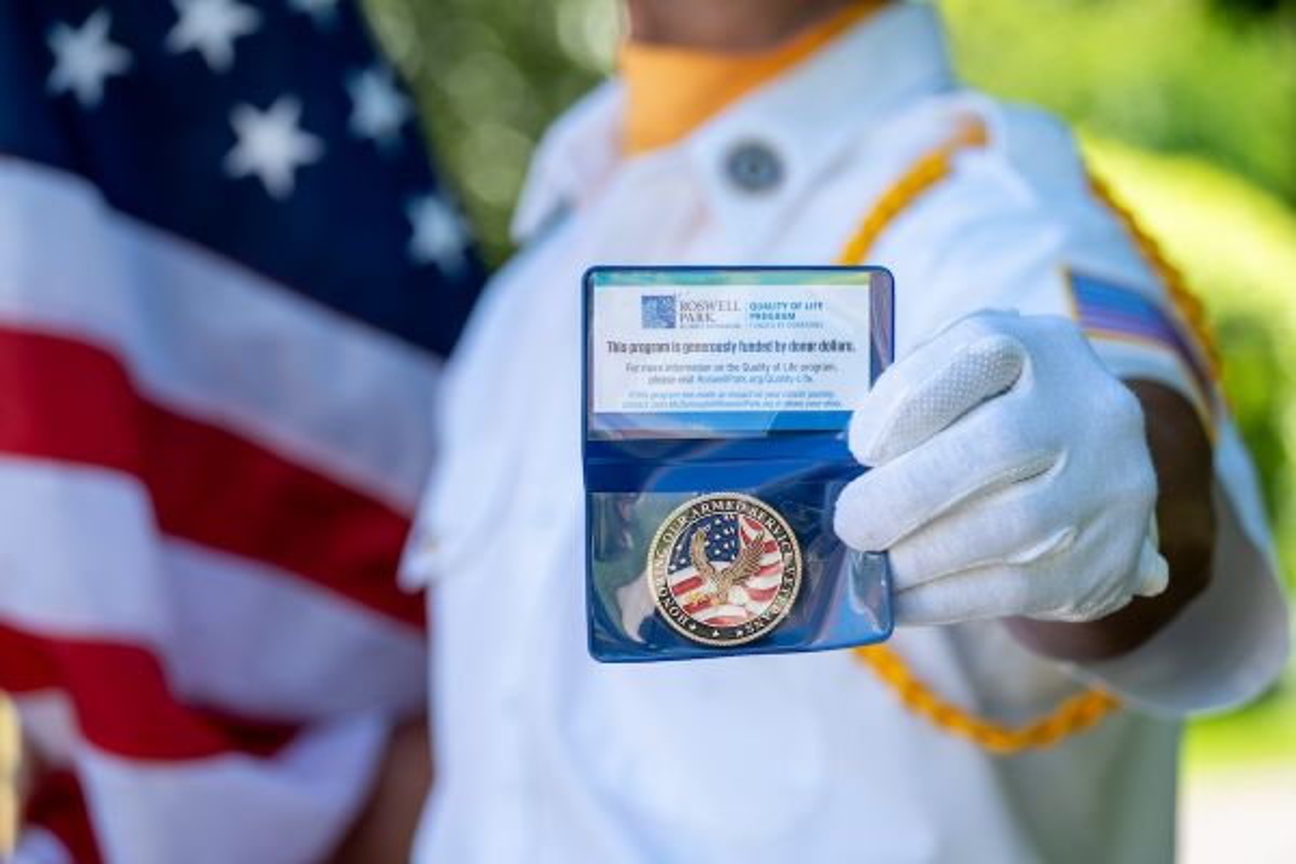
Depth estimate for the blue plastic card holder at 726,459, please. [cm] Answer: About 78.1 cm.
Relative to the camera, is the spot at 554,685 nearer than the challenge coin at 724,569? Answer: No.
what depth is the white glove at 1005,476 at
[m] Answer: About 0.764 m.
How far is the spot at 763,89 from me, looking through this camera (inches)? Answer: About 40.4 in.
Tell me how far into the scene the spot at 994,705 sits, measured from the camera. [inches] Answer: About 37.8 in.
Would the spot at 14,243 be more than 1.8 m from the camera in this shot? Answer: No.
